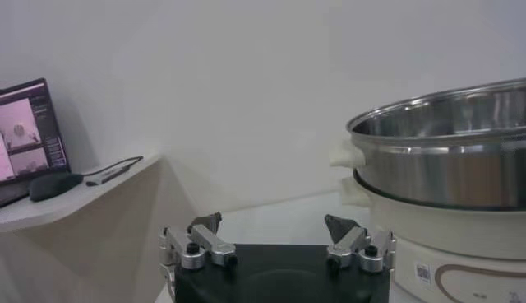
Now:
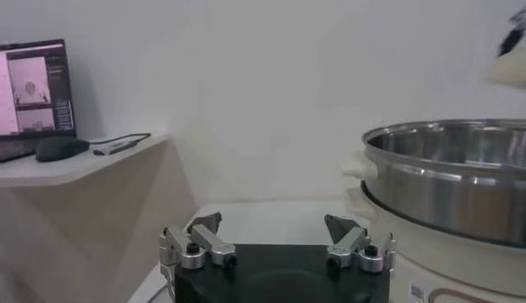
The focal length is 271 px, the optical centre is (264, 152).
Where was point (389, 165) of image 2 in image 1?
[375, 149]
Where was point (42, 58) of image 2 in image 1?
[26, 100]
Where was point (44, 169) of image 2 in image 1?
[40, 207]
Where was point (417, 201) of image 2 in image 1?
[409, 180]
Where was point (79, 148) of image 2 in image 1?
[73, 182]
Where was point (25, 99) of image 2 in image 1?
[15, 142]
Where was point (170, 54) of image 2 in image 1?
[150, 75]
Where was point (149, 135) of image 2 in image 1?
[141, 158]
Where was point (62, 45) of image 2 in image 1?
[44, 84]
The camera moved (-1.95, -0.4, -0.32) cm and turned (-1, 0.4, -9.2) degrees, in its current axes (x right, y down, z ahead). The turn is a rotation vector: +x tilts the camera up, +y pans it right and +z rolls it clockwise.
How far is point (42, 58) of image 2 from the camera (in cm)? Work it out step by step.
Same point in image 1: (26, 100)
Lens distortion: small
Corrected for the turn = (26, 100) rotated by (1, -0.4, 9.2) degrees = (33, 57)
Parallax in x = 33 - 42 = -9 px, too small to triangulate
Estimated depth ~ 71.0 cm
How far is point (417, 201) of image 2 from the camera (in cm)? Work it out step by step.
Same point in image 1: (409, 180)
Lens distortion: small
Corrected for the turn = (409, 180) rotated by (1, -0.4, 9.2) degrees = (400, 198)
Parallax in x = 400 - 417 = -17 px
Pixels from centre = 400 - 264 = 136 px
Depth = (focal length * move right - pixels from centre * move ahead) / parallax = (271 * (-1.95) - 136 * (-0.32)) / (-17) = (-528.45 - (-43.52)) / (-17) = -484.93 / (-17) = 28.5 cm
